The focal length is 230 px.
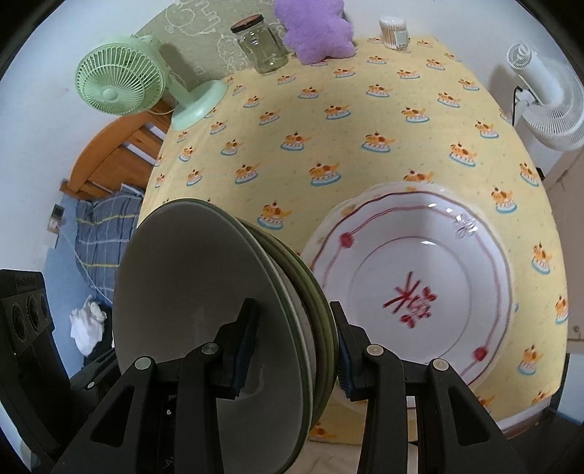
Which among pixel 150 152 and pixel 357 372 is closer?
pixel 357 372

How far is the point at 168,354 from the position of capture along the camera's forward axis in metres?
0.120

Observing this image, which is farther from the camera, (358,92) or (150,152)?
(150,152)

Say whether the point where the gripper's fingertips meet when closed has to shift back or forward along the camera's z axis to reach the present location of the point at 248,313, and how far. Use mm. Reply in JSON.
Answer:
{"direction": "back", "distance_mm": 30}

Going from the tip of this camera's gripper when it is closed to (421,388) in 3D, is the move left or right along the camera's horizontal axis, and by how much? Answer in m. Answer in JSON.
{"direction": "right", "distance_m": 0.048}

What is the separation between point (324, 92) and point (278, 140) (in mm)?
125

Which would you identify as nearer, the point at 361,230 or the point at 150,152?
the point at 361,230

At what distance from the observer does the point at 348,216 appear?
0.183m

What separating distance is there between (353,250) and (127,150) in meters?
0.922

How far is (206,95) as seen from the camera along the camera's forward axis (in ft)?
1.348

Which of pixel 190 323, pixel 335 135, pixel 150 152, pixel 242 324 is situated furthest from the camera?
pixel 150 152

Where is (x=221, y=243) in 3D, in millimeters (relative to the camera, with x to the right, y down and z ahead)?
(-34, -3, 107)

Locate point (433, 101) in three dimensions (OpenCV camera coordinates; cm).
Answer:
(21.3, -22.0, 22.9)

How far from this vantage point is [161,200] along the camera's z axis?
376 millimetres

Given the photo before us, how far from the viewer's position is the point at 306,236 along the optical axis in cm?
24.8

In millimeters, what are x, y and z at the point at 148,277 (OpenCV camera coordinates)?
(-83, 16, 113)

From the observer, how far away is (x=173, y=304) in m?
0.127

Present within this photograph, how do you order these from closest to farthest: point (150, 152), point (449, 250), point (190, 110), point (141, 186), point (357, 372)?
point (357, 372) → point (449, 250) → point (190, 110) → point (150, 152) → point (141, 186)

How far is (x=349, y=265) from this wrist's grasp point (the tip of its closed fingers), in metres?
0.078

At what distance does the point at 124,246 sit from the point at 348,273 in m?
0.951

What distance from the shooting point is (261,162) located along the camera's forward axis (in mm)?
303

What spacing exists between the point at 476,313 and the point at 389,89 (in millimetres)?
329

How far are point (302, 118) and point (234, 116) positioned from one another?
6.03 inches

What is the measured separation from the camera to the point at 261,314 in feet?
0.355

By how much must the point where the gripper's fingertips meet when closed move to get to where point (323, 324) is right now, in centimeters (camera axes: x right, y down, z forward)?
(1.2, -0.7, -4.5)

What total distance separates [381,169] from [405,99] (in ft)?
0.476

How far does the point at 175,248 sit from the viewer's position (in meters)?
0.111
